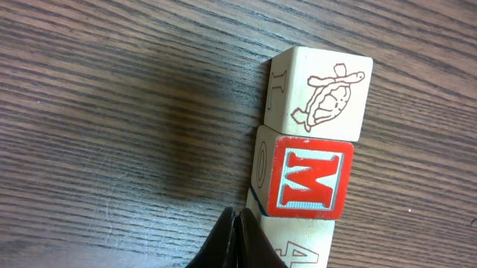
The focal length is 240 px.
The turtle block seen at (320, 78): how wide? No need to be exact.
4 cm

